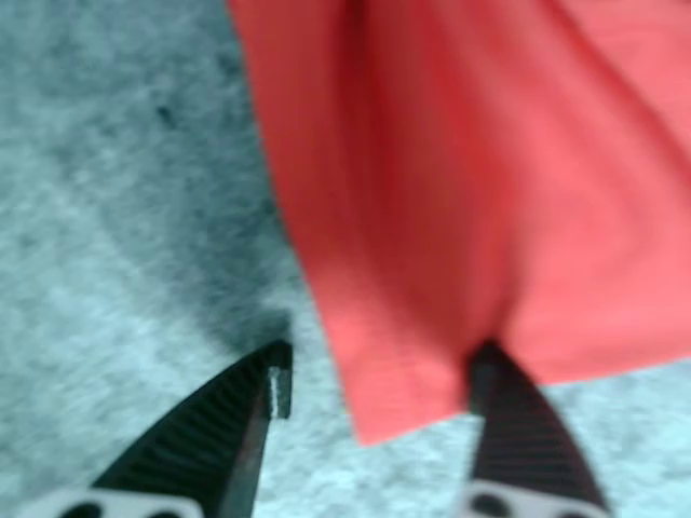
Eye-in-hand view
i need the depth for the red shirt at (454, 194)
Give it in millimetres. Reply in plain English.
The camera is separated from the red shirt at (454, 194) by 103 millimetres.
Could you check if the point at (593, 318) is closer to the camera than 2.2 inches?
No.
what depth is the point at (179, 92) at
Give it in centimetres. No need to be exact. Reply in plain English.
The range from the camera to the point at (179, 92) is 9 centimetres.
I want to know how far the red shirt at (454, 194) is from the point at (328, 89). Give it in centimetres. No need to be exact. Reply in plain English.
As the crow flies, the red shirt at (454, 194) to the point at (328, 89) is 3 centimetres.
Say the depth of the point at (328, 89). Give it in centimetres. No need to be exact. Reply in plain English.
Relative to the camera, the point at (328, 89) sits at a depth of 10 centimetres.
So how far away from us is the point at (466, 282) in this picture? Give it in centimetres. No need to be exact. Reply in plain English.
The depth of the point at (466, 282) is 11 centimetres.
